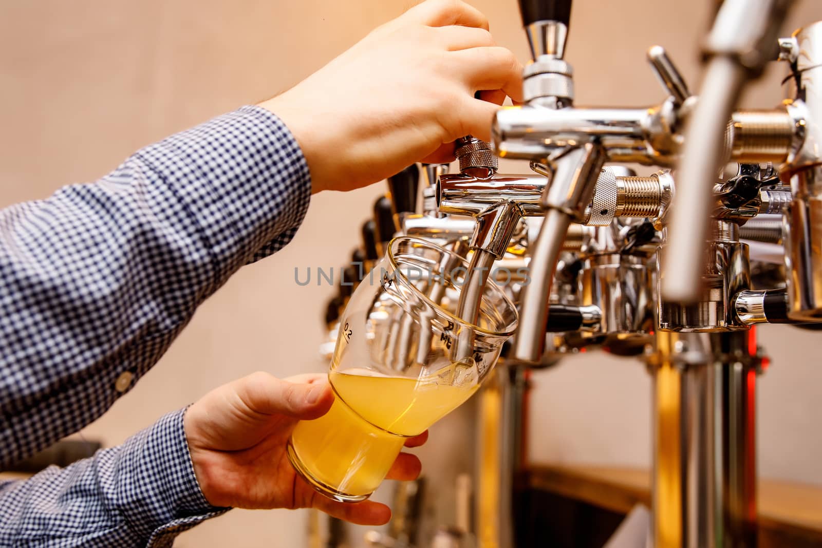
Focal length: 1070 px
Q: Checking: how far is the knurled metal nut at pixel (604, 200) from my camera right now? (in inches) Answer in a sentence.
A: The depth of the knurled metal nut at pixel (604, 200) is 26.0 in.
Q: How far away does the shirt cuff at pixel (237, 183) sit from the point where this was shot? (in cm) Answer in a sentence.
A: From the lens, the shirt cuff at pixel (237, 183) is about 63.2 cm away.
